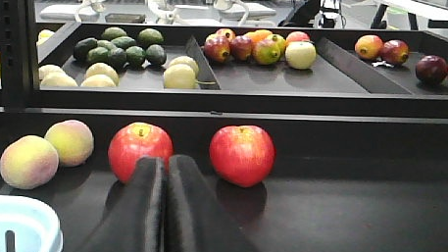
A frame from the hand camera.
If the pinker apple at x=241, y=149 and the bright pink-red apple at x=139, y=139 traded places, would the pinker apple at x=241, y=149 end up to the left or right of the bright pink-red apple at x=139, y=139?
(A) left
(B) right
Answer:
A
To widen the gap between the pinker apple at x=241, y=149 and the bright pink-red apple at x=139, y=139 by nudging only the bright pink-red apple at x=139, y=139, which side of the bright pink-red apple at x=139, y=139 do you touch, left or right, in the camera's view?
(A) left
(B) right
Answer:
B
